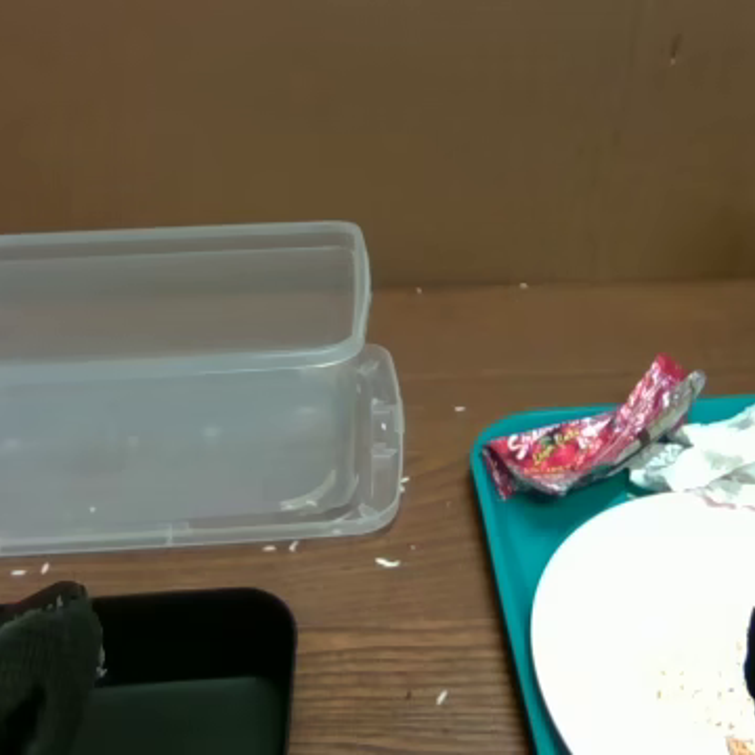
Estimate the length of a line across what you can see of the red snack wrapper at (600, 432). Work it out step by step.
Physical span ≈ 13.4 cm
Edges: (497, 486), (704, 379)
Apparent span = √((704 − 497)² + (486 − 379)²) = 233 px
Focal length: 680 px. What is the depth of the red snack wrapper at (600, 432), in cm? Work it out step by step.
Depth = focal length × physical span ÷ apparent span = 680 × 13.4 ÷ 233 = 39.1 cm
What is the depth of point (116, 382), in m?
0.282
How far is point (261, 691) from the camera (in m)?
0.268
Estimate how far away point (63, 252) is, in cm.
42.6
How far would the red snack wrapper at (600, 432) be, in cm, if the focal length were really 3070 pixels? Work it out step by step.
Depth = focal length × physical span ÷ apparent span = 3070 × 13.4 ÷ 233 = 176.6 cm
